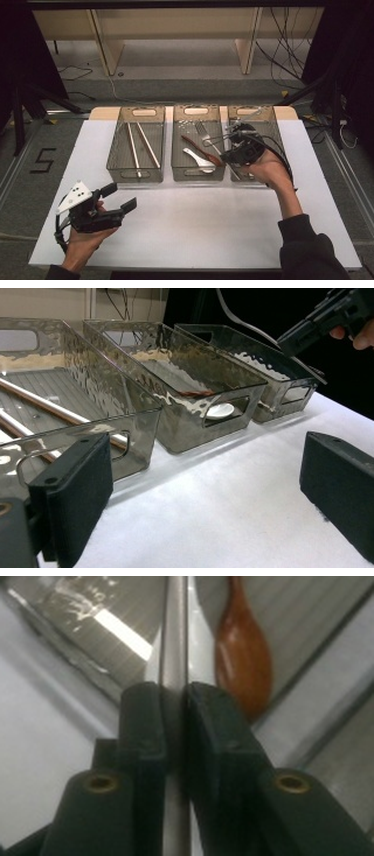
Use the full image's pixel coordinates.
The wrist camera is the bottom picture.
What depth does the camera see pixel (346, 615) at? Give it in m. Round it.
approx. 0.25 m
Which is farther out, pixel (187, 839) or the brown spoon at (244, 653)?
the brown spoon at (244, 653)
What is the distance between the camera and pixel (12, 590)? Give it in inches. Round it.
approx. 10 in
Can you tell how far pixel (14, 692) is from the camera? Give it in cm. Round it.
approx. 24 cm
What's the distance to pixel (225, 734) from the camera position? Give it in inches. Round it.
approx. 3 in
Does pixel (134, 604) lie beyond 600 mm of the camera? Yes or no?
no
